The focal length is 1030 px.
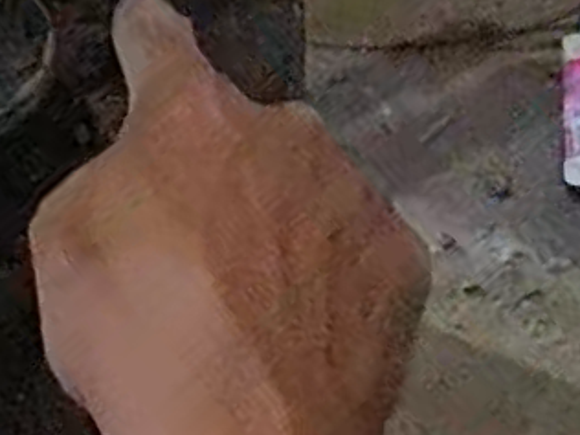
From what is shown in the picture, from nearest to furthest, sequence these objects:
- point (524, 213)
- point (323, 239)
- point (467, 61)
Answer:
1. point (323, 239)
2. point (524, 213)
3. point (467, 61)

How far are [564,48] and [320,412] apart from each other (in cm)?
60.5

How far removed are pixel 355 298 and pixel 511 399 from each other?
0.384m

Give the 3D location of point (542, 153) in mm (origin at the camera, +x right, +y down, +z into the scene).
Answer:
(175, -45, 705)

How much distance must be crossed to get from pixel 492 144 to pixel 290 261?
1.667 feet

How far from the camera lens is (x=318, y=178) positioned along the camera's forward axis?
0.834 feet

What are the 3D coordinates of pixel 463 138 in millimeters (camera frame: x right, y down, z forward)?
(124, -57, 728)

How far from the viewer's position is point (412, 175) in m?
0.716

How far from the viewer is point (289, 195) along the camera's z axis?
0.806ft

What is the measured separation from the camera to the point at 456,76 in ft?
2.515

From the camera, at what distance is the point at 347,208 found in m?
0.256

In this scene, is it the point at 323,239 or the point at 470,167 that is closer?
the point at 323,239

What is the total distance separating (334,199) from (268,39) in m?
0.137

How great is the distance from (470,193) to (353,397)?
1.597 ft

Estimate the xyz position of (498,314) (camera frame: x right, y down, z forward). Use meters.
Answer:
(0.129, 0.060, 0.635)

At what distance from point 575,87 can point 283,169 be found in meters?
0.526

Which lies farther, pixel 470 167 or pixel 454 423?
pixel 470 167

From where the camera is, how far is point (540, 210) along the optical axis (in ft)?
2.230

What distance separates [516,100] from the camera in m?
0.742

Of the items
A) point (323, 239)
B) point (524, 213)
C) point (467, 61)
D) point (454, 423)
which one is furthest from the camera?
point (467, 61)

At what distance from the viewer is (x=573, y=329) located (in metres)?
0.625

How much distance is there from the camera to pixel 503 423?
59.3 centimetres
